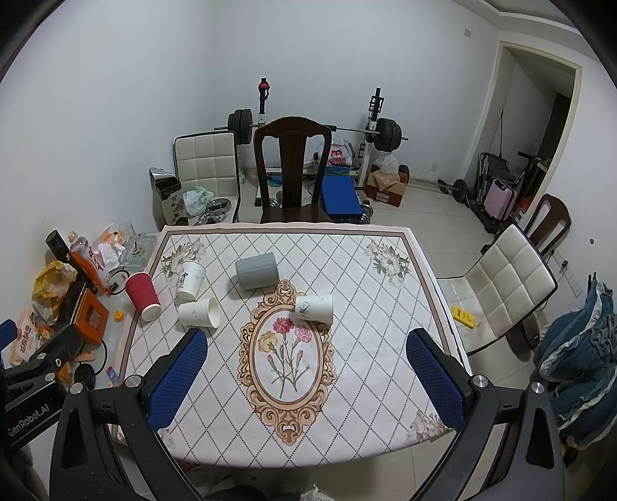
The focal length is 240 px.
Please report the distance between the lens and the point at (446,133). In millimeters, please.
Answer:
2122 mm
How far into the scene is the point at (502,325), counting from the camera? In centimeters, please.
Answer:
80.5 cm
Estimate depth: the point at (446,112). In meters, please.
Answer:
1.925 m
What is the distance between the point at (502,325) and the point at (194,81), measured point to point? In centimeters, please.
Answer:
245.5 cm
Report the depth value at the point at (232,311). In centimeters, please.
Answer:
56.4 cm
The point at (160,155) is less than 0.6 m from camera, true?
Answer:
no
